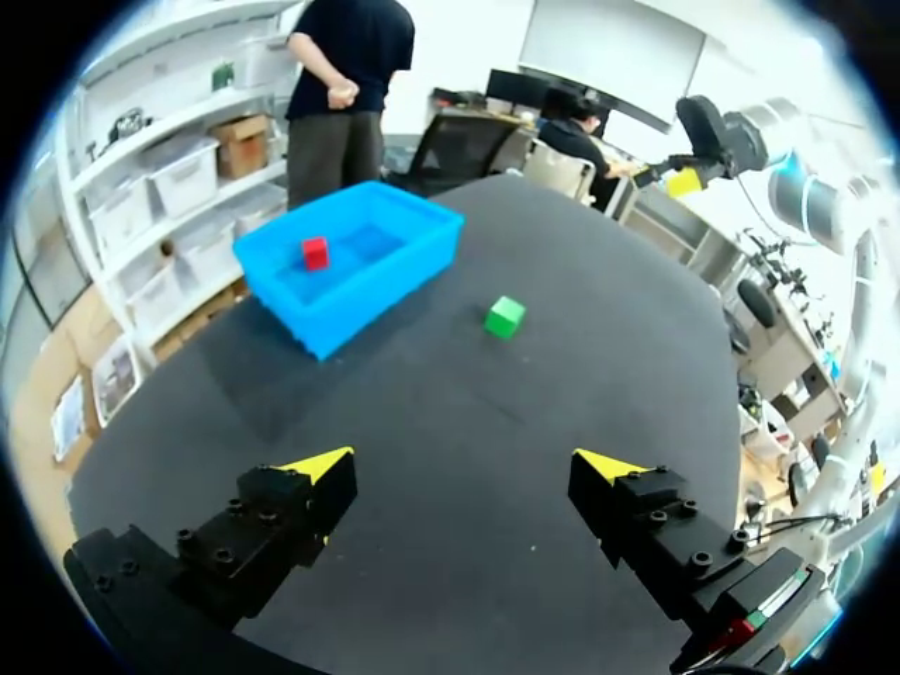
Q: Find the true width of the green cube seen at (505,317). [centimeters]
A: about 3.5 cm
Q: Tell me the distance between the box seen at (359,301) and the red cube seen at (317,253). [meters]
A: about 0.119 m
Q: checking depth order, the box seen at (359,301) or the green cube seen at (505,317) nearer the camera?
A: the box
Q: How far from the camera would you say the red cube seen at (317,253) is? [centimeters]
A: about 31.4 cm
